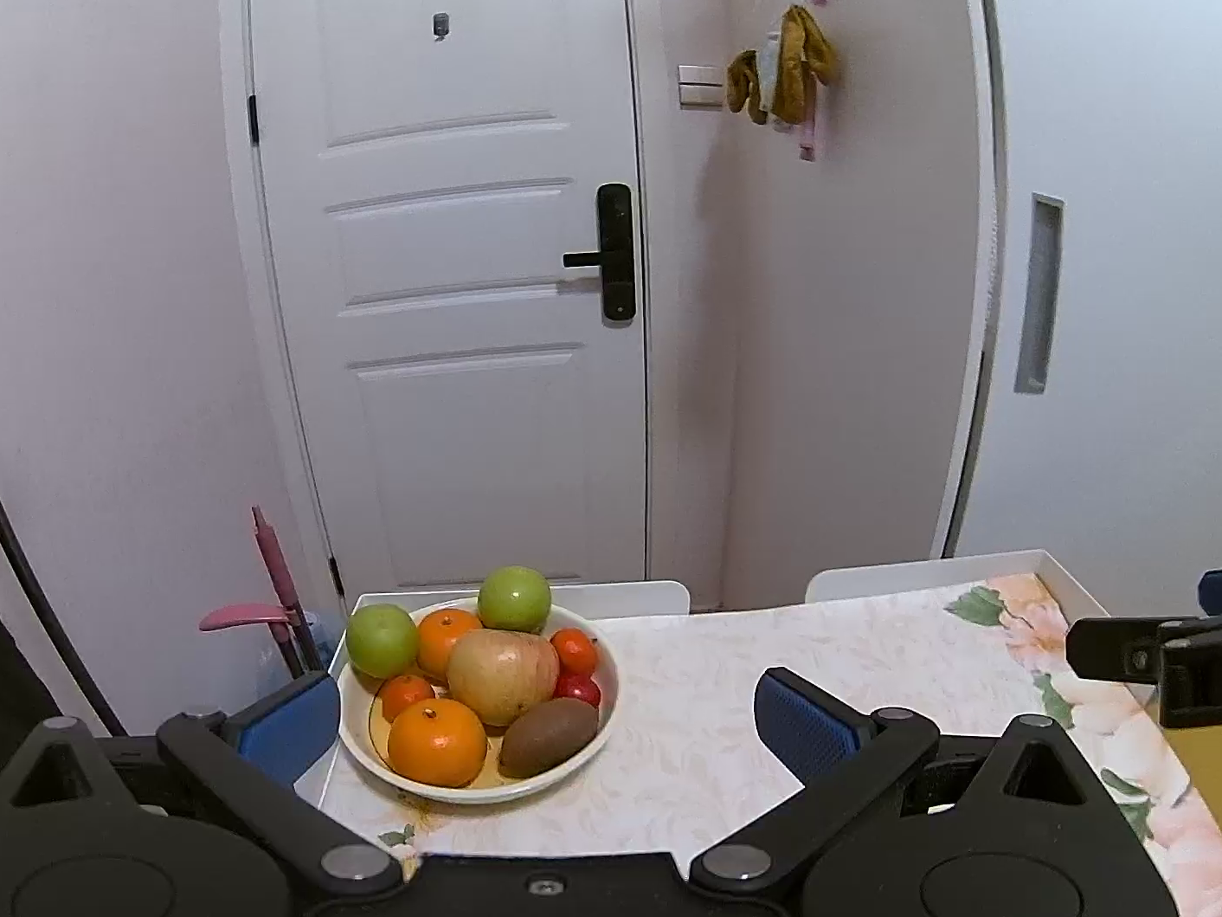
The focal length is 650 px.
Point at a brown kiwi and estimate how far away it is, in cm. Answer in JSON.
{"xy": [549, 735], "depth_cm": 37.9}
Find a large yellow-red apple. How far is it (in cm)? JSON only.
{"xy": [502, 674], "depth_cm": 40.2}
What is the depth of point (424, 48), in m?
0.99
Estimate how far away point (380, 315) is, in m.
1.26
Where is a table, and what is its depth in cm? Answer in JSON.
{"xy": [859, 649], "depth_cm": 48.3}
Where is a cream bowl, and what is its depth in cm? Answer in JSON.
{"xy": [606, 713], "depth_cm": 42.4}
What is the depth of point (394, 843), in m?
0.35
